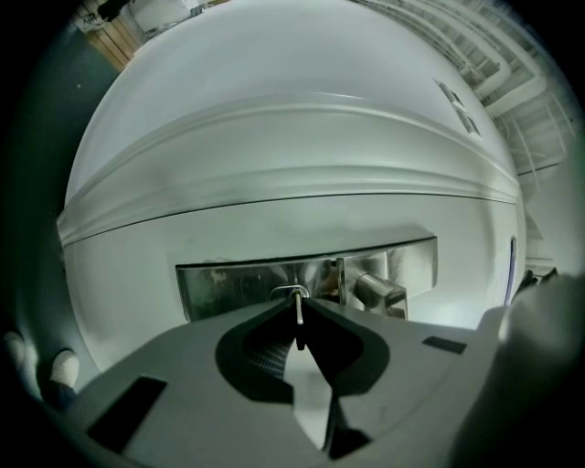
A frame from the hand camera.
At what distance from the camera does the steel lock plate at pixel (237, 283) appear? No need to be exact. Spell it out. thirteen centimetres
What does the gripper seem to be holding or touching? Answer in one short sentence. It seems to hold a small, thin metal piece up to the lock plate.
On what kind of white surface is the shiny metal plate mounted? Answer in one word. Door
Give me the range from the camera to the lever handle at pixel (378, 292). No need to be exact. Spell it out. nine centimetres
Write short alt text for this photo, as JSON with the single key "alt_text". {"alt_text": "Fisheye view of a gripper in front of a white door with a shiny metal lock plate and handle"}
